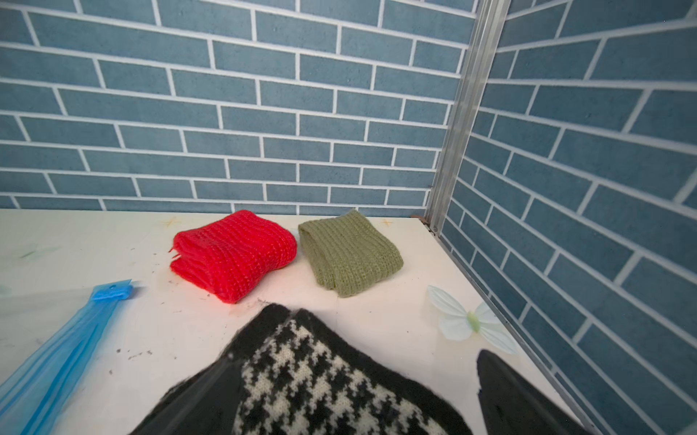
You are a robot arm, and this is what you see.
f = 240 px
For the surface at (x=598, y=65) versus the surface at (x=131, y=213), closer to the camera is the surface at (x=598, y=65).
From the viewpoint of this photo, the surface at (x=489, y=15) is 38.5 cm away.
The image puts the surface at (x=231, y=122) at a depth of 40.0 cm.
